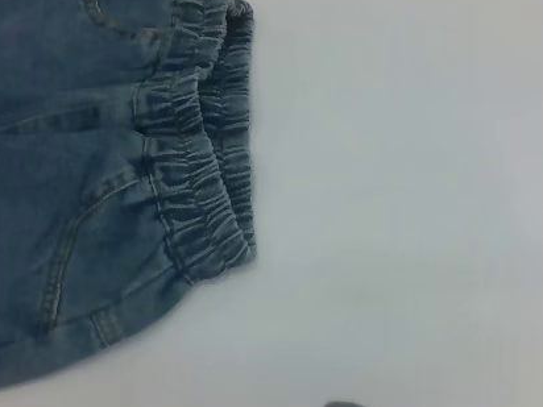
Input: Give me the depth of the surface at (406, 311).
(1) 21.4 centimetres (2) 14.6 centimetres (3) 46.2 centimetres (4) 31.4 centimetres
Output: (3) 46.2 centimetres
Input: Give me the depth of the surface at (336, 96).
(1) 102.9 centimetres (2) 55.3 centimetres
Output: (2) 55.3 centimetres
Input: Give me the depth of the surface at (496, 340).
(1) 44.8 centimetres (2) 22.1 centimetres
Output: (1) 44.8 centimetres
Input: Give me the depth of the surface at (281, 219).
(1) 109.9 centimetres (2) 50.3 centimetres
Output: (2) 50.3 centimetres
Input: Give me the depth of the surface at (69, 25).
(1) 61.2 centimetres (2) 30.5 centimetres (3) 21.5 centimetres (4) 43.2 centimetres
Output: (1) 61.2 centimetres
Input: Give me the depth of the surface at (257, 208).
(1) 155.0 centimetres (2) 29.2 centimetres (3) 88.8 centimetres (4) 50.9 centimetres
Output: (4) 50.9 centimetres
